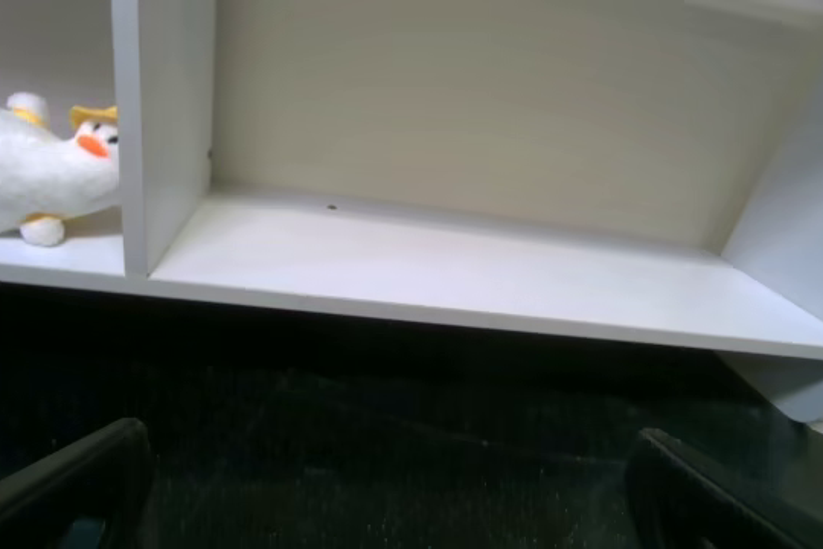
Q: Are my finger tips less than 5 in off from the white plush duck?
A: No
